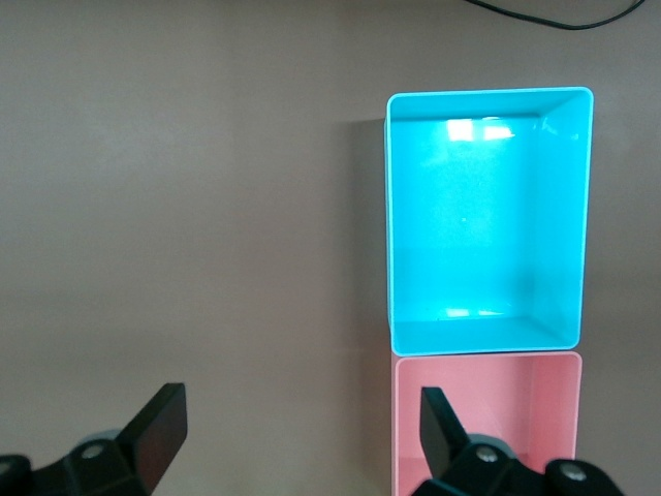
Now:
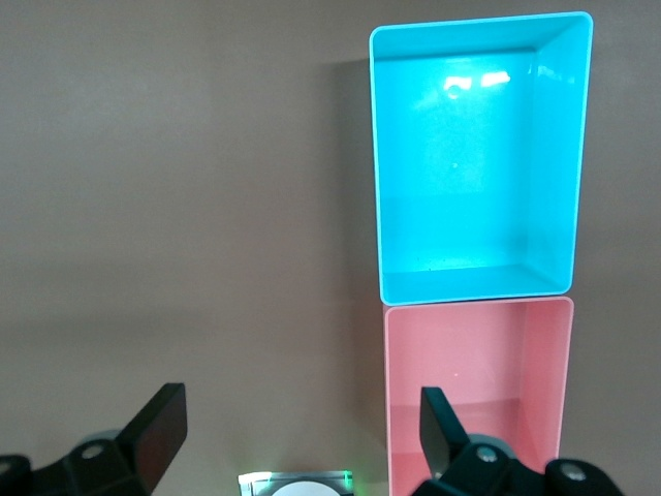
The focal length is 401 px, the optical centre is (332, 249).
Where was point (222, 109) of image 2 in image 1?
[244, 160]
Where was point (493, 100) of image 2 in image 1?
[500, 160]
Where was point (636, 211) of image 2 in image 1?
[640, 268]
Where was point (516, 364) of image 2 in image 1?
[525, 418]
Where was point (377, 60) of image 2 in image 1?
[393, 120]
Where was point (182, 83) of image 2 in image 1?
[208, 135]
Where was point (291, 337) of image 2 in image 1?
[299, 383]
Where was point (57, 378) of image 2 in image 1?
[60, 417]
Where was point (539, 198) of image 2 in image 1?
[546, 254]
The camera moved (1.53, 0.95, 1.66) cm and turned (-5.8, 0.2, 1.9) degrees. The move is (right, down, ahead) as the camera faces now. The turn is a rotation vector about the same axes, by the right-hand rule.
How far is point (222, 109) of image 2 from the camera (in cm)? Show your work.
Match in image 1: (244, 160)
Lens distortion: small
Corrected for the turn = (244, 160) rotated by (5.8, -0.2, -1.9) degrees = (236, 119)
Parallax in x = 236 - 222 = 14 px
Pixels from centre = 236 - 332 = -96 px
Depth = (focal length · move right - pixels from centre · move ahead) / parallax = (401 · 1.53 - (-96) · 1.66) / 14 = (613.53 - (-159.36)) / 14 = 772.89 / 14 = 55.2 cm
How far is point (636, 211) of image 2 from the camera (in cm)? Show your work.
Match in image 1: (640, 268)
Lens distortion: small
Corrected for the turn = (640, 268) rotated by (5.8, -0.2, -1.9) degrees = (638, 217)
Parallax in y = 217 - 211 = 6 px, too small to triangulate
Depth ≈ 57.8 cm
